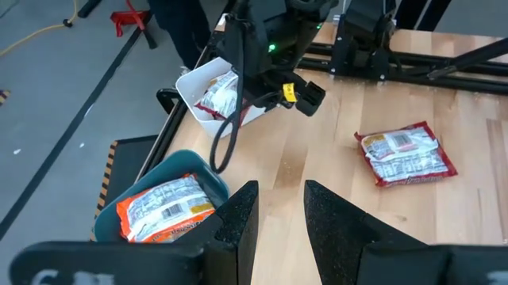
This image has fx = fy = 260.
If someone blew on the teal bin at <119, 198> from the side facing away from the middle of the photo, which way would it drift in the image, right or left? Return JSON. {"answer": "right"}
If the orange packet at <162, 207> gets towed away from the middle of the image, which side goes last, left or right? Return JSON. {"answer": "right"}
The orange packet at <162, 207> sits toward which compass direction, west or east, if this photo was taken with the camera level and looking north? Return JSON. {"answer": "west"}
